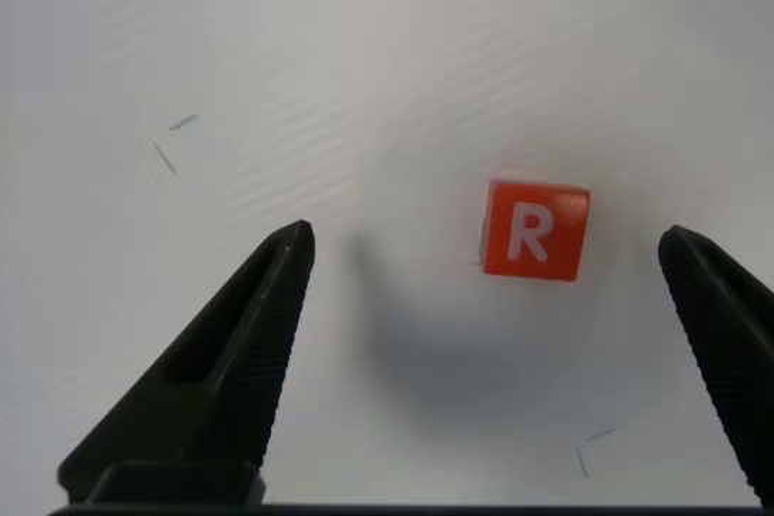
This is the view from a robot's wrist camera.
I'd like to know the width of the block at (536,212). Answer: 3.0 centimetres
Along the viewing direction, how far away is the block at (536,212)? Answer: 13.9 centimetres
